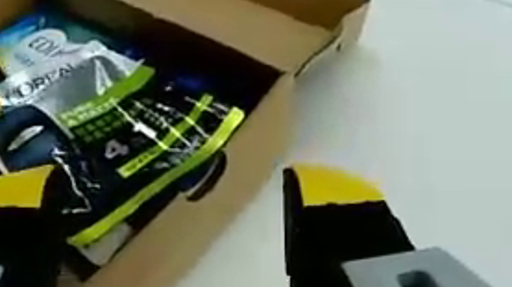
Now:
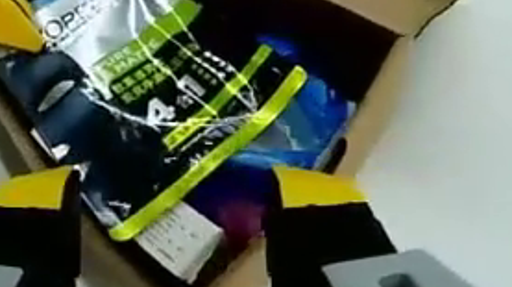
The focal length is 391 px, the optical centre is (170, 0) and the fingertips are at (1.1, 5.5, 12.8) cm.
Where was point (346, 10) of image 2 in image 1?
[240, 52]
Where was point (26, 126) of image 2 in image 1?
out of view
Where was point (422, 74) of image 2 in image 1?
[314, 108]
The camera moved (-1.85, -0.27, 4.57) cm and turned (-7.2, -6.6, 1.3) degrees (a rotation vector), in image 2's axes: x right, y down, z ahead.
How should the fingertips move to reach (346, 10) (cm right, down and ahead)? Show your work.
Same point in image 1: (240, 52)
Lens distortion: too large to triangulate
Depth by eye ~ 17.7 cm
Right of the camera ~ 8.6 cm
Down from the camera ~ 0.5 cm
From the fingertips = (right, down, depth) - fingertips = (8.6, 0.5, 17.7) - (1.1, 5.5, 12.8) = (7.5, -5.0, 4.9) cm
If I closed now, would that point be between the fingertips? no
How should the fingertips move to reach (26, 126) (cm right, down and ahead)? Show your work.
Same point in image 1: out of view, so can't triangulate
Depth by eye ~ 20.2 cm
Right of the camera ~ -8.1 cm
Down from the camera ~ 7.1 cm
From the fingertips = (right, down, depth) - fingertips = (-8.1, 7.1, 20.2) - (1.1, 5.5, 12.8) = (-9.2, 1.6, 7.4) cm
If I closed now, would that point be between the fingertips? no
